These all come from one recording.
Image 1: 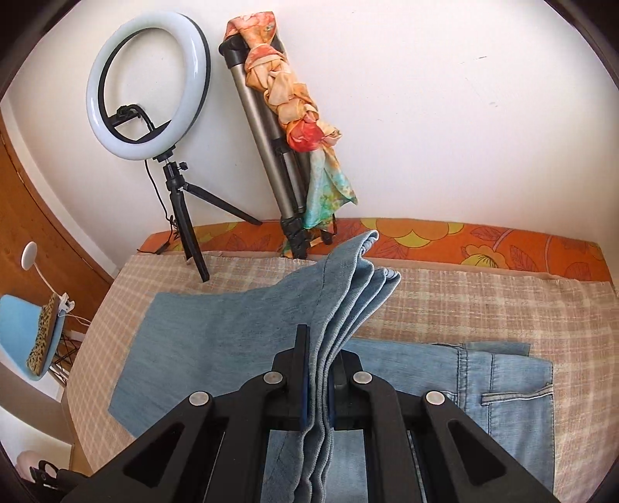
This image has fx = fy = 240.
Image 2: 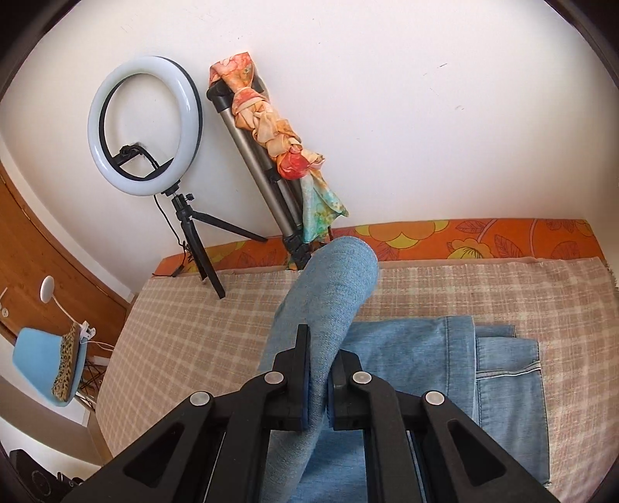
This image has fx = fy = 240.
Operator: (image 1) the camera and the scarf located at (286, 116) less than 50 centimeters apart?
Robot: yes
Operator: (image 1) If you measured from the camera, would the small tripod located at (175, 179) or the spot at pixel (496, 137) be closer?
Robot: spot at pixel (496, 137)
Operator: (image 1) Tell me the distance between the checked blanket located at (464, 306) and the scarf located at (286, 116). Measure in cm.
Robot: 26.4
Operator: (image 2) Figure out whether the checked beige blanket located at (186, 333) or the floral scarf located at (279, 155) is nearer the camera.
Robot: floral scarf
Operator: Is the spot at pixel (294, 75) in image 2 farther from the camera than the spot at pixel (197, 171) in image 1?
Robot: no
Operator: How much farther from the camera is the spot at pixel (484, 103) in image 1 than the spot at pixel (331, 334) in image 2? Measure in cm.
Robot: 5.2
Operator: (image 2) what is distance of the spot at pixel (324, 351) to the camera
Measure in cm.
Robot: 9.6
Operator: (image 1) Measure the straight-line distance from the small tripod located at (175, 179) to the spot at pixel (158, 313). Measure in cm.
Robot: 22.6
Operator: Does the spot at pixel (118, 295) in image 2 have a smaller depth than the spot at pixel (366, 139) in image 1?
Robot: no
